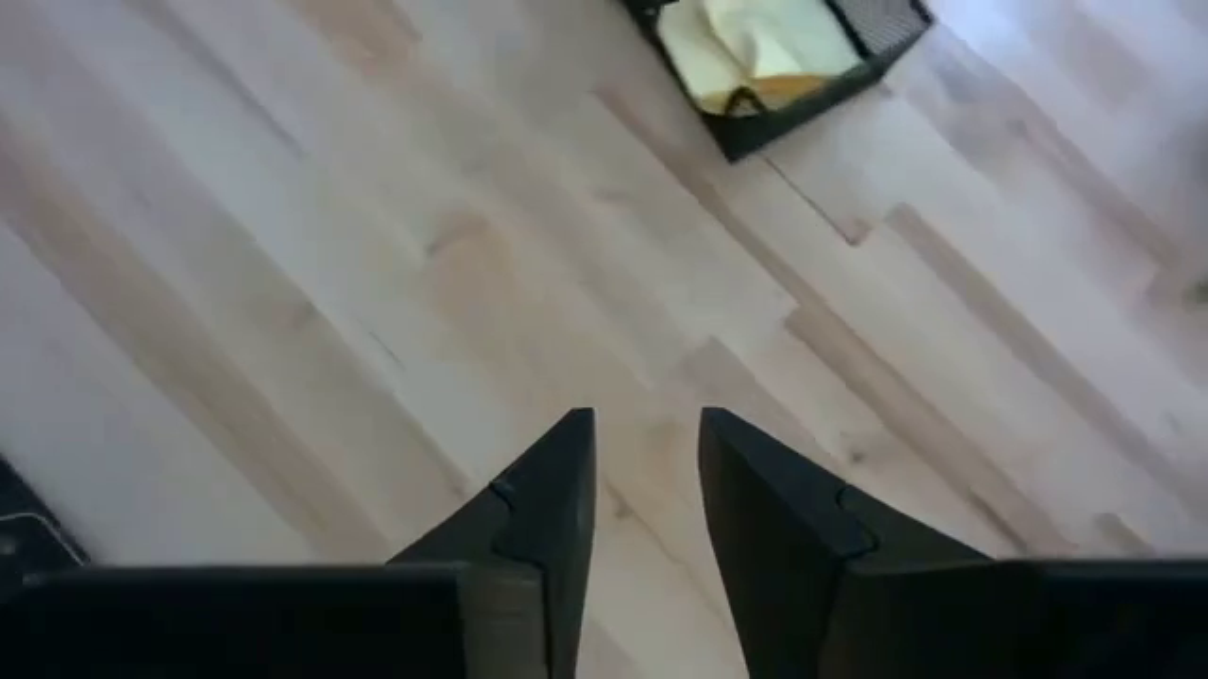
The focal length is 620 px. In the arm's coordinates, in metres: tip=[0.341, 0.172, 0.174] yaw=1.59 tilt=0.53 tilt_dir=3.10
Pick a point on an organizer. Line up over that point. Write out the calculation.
Organizer: at (878, 40)
Spot straight below the gripper: (609, 445)
Offset right in the picture ~ 0.146 m
Offset up in the picture ~ 0.216 m
Picture right, in the arm's axes = (cos(yaw), sin(yaw)) = (cos(1.59), sin(1.59)) = (-0.019, 1.000)
Picture up, in the arm's axes = (-sin(yaw), cos(yaw)) = (-1.000, -0.019)
Move = offset right * picture right + offset up * picture up = 0.146 * (-0.019, 1.000) + 0.216 * (-1.000, -0.019) = (-0.219, 0.142) m
Target = tip + move = (0.341, 0.172) + (-0.219, 0.142) = (0.122, 0.314) m
Length of the move = sqrt((-0.219)**2 + 0.142**2) = 0.261 m
Lined up already (within 0.02 m)? 0.261 >= 0.02, so no
